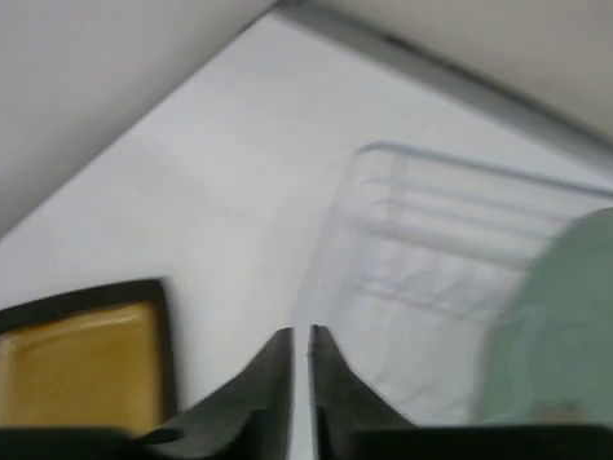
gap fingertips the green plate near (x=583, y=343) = 26.1cm
